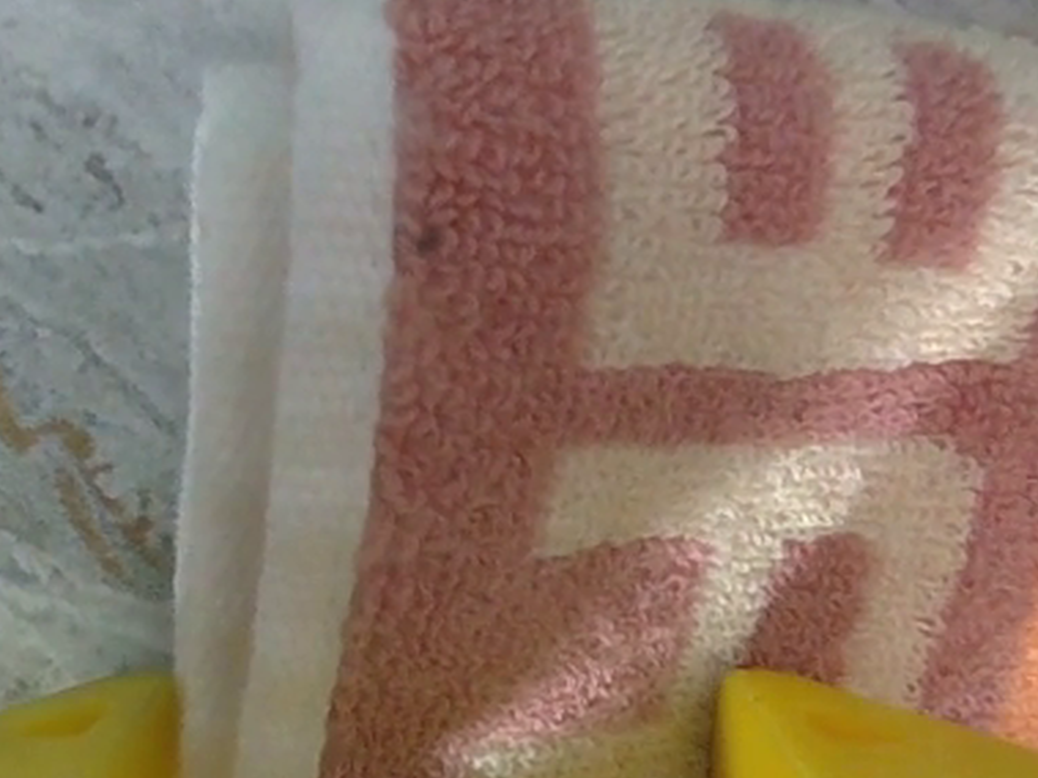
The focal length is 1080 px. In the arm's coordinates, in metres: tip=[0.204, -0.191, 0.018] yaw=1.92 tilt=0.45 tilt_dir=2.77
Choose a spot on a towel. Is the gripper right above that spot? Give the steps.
Towel: pixel (664, 338)
Spot straight below the gripper: (453, 732)
Offset right in the image ≈ 0.014 m
Offset up in the image ≈ 0.034 m
Image right, in the arm's axes = (cos(yaw), sin(yaw)) = (cos(1.92), sin(1.92)) = (-0.342, 0.940)
Image up, in the arm's axes = (-sin(yaw), cos(yaw)) = (-0.940, -0.342)
Move = offset right × image right + offset up × image up = 0.014 × (-0.342, 0.940) + 0.034 × (-0.940, -0.342) = (-0.037, 0.002) m
Target = tip + move = (0.204, -0.191) + (-0.037, 0.002) = (0.167, -0.189) m
Length of the move = √((-0.037)² + 0.002²) = 0.037 m
Lined up (within 0.02 m)? 0.037 ≥ 0.02, so no
